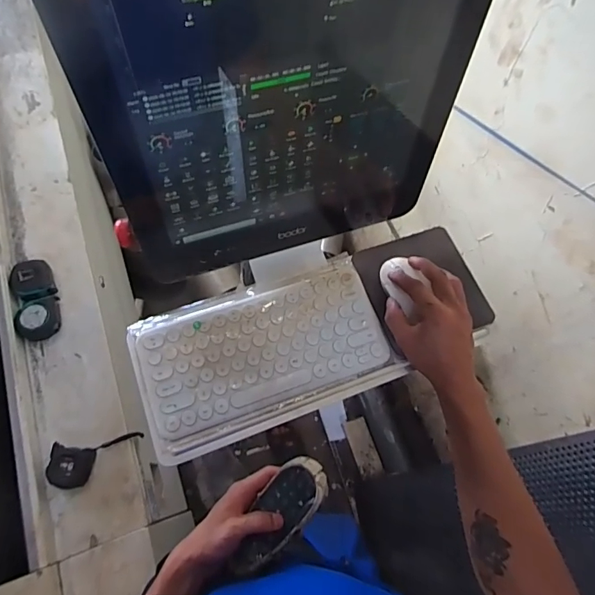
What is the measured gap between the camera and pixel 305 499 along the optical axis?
521mm

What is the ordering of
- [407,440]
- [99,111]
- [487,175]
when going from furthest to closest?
[407,440]
[487,175]
[99,111]

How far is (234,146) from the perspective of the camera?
38.5cm

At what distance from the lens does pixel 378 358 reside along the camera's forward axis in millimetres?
556

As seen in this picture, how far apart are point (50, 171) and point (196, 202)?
0.809 metres

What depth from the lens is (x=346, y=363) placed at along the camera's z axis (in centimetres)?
55.1

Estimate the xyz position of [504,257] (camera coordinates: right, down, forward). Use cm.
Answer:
(41.6, -8.2, 92.2)

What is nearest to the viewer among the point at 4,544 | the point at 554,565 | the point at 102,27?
the point at 102,27

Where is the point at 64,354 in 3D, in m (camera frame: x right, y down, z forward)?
(-0.458, 0.111, 0.871)

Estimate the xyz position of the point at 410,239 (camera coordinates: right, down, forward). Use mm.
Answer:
(158, -81, 633)

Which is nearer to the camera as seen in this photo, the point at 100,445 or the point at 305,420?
the point at 100,445

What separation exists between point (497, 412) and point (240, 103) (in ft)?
3.310

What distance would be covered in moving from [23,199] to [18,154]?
141mm

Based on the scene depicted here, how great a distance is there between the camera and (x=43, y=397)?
821 mm

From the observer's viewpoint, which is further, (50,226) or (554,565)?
(50,226)

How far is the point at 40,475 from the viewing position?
2.483 ft

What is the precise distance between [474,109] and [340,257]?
494 mm

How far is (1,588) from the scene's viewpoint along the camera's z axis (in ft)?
2.205

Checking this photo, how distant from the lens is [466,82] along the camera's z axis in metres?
0.868

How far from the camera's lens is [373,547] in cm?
145.2

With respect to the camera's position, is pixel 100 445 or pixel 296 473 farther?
pixel 100 445

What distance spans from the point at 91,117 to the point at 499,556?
0.536 metres

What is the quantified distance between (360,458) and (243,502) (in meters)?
1.120
